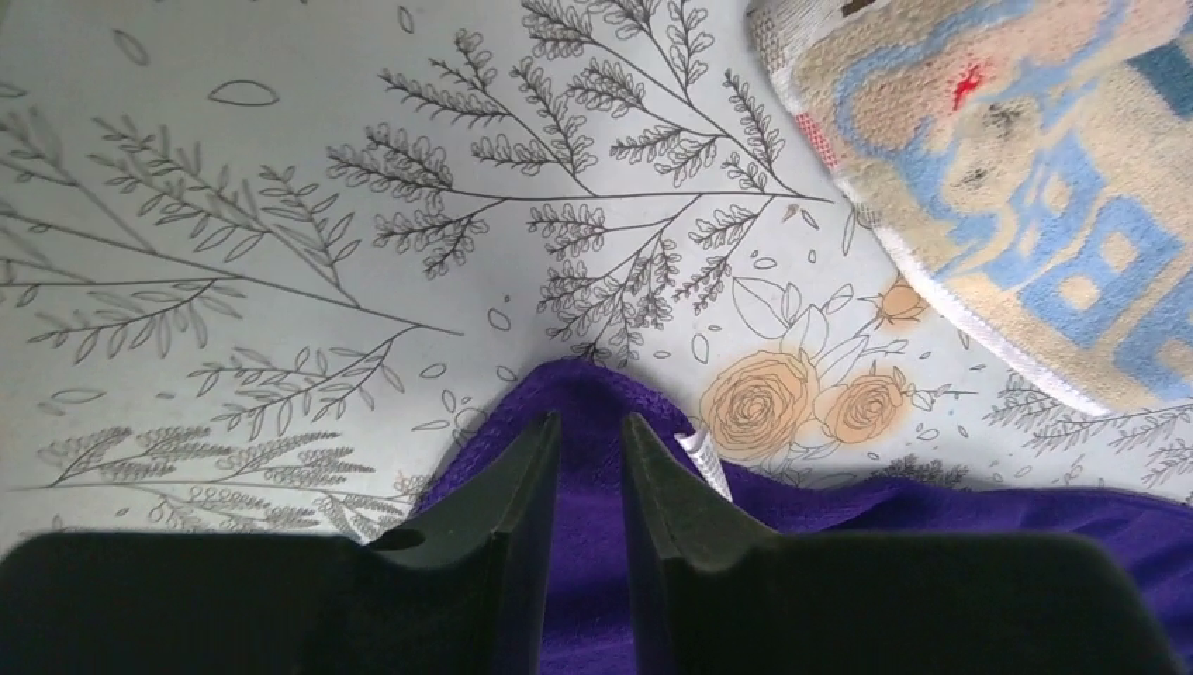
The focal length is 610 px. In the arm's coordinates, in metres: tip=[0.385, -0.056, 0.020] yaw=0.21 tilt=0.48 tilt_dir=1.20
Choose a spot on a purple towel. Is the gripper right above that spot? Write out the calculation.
Purple towel: at (1141, 526)
Spot straight below the gripper: (575, 395)
Error right in the picture ≈ 0.262 m
Error up in the picture ≈ -0.113 m
Picture right, in the arm's axes = (cos(yaw), sin(yaw)) = (cos(0.21), sin(0.21)) = (0.978, 0.208)
Picture up, in the arm's axes = (-sin(yaw), cos(yaw)) = (-0.208, 0.978)
Move = error right × picture right + error up × picture up = 0.262 × (0.978, 0.208) + (-0.113) × (-0.208, 0.978) = (0.280, -0.056) m
Goal = tip + move = (0.385, -0.056) + (0.280, -0.056) = (0.665, -0.112) m
Distance to move = √(0.280² + (-0.056)²) = 0.286 m
Lined up (within 0.02 m)? 0.286 ≥ 0.02, so no
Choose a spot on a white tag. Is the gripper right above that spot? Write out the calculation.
White tag: at (698, 443)
Spot straight below the gripper: (575, 395)
Error right in the picture ≈ 0.036 m
Error up in the picture ≈ -0.020 m
Picture right, in the arm's axes = (cos(yaw), sin(yaw)) = (cos(0.21), sin(0.21)) = (0.978, 0.208)
Picture up, in the arm's axes = (-sin(yaw), cos(yaw)) = (-0.208, 0.978)
Move = error right × picture right + error up × picture up = 0.036 × (0.978, 0.208) + (-0.020) × (-0.208, 0.978) = (0.039, -0.012) m
Goal = tip + move = (0.385, -0.056) + (0.039, -0.012) = (0.424, -0.068) m
Distance to move = √(0.039² + (-0.012)²) = 0.041 m
Lined up (within 0.02 m)? 0.041 ≥ 0.02, so no
